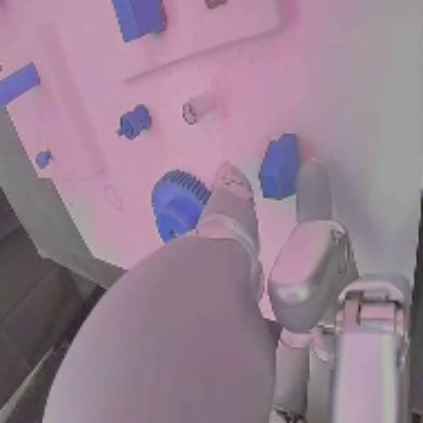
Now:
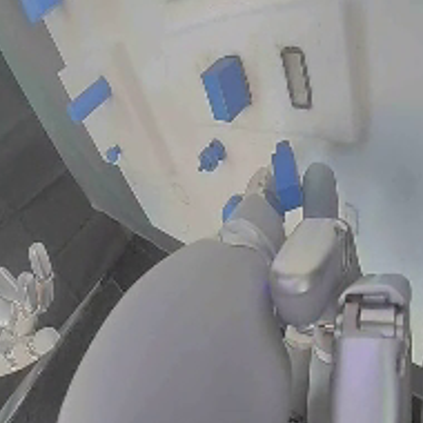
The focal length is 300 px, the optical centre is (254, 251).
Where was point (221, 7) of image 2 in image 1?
out of view
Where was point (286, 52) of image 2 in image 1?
out of view
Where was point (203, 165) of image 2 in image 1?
[124, 130]
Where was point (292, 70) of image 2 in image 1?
out of view
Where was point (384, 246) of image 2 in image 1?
[332, 176]
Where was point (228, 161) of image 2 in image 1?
[153, 129]
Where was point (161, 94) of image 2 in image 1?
[85, 67]
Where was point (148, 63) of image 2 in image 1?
[72, 33]
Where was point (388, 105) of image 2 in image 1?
out of view
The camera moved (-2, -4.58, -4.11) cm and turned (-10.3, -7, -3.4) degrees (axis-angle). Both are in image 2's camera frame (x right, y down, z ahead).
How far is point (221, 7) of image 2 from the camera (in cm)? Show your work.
Same point in image 1: out of view, so can't triangulate
Depth ≈ 12.9 cm
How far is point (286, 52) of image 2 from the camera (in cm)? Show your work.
Same point in image 1: out of view, so can't triangulate
Depth ≈ 11.8 cm
